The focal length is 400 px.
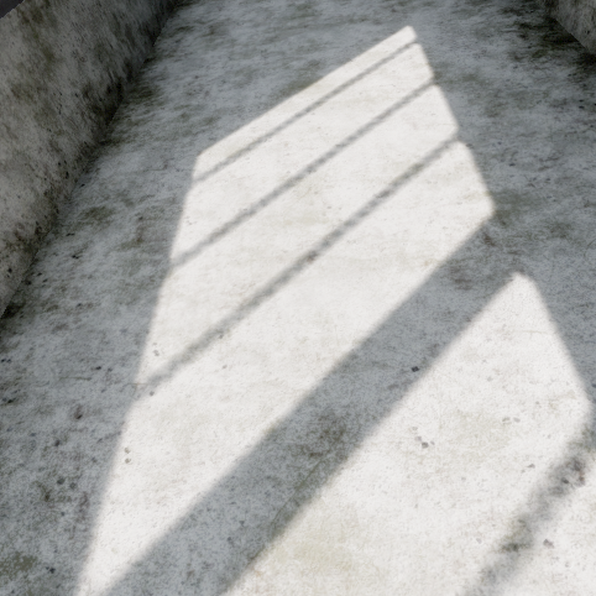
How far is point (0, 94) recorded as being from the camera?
2.27 metres

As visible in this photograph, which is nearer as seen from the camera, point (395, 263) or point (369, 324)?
point (369, 324)

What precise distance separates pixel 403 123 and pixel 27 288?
7.61 feet

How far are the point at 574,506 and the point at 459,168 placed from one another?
5.47 feet

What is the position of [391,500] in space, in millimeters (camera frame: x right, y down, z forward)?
(285, 617, 1141)

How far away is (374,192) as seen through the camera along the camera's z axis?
83.5 inches

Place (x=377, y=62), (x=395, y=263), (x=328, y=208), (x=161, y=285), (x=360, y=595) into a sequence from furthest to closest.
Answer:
1. (x=377, y=62)
2. (x=328, y=208)
3. (x=161, y=285)
4. (x=395, y=263)
5. (x=360, y=595)

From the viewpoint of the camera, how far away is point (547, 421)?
3.94ft

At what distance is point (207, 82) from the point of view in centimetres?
345

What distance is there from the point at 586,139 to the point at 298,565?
242cm

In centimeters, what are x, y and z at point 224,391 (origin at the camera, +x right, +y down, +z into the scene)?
(-28, 36, 150)

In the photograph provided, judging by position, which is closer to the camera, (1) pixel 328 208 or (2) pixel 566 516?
(2) pixel 566 516

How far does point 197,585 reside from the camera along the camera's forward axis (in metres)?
1.10

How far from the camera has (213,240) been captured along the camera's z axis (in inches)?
83.0

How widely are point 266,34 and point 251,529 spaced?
4.19m

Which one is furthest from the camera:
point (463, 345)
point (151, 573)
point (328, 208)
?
point (328, 208)

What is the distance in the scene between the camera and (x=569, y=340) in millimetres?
1366

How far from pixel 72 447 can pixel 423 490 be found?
4.15 feet

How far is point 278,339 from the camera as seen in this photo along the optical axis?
1.62 meters

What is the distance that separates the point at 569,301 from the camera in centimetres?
147

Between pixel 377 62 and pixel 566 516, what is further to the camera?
pixel 377 62

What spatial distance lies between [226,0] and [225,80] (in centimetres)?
217

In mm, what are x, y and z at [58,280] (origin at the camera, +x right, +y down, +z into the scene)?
(-1232, -81, 2132)
